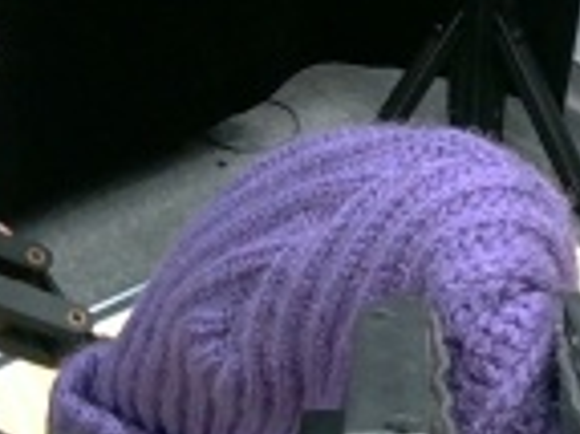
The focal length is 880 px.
(1) Is the distance from the camera to the crown at (492, 371) greater than the distance to the surface at (221, 253)?
Solution: Nope
(2) Depth comparison between the surface at (6, 143) and the surface at (427, 14): which is farther? Answer in a sentence.
Solution: Between the surface at (427, 14) and the surface at (6, 143), the one that lies farther from the camera is the surface at (427, 14).
(3) How far from the camera would you say the surface at (371, 46) is? Answer in a sentence.
Solution: Seen from the camera, the surface at (371, 46) lies at a depth of 183 centimetres.
(4) Using depth, how far is the crown at (492, 371) from the surface at (371, 46)? Answer in a sentence.
Solution: The 3D distance between the crown at (492, 371) and the surface at (371, 46) comes to 178 centimetres.
(5) Depth-wise, which is further back, the surface at (2, 363) or the surface at (188, 196)? Answer in a sentence.
Solution: Given the surface at (2, 363) and the surface at (188, 196), the farther one from the lens is the surface at (188, 196).
(6) Can you tell how far the surface at (111, 119) is from the camera? Answer in a sentence.
Solution: The depth of the surface at (111, 119) is 162 centimetres.
(7) need distance the surface at (2, 363) to the surface at (221, 253)
Answer in a sentence.
Solution: Going straight from the surface at (2, 363) to the surface at (221, 253) covers 41 centimetres.
